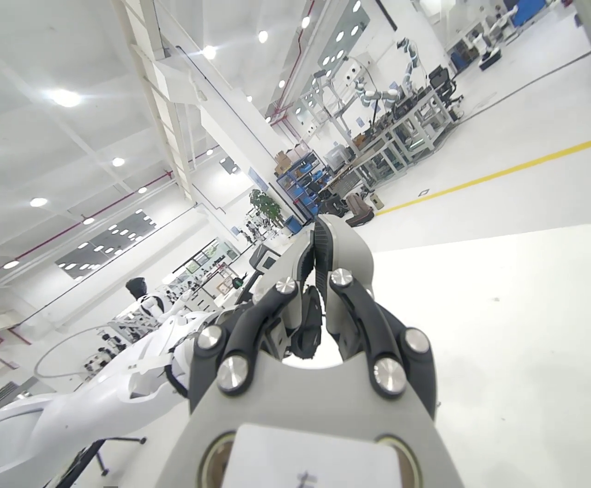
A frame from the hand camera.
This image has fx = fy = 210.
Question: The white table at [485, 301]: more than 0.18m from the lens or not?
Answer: Yes

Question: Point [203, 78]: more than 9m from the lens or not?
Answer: No

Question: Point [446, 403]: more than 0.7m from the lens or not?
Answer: No

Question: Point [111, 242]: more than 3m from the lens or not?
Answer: Yes

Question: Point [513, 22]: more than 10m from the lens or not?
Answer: No

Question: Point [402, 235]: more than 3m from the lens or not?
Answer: No

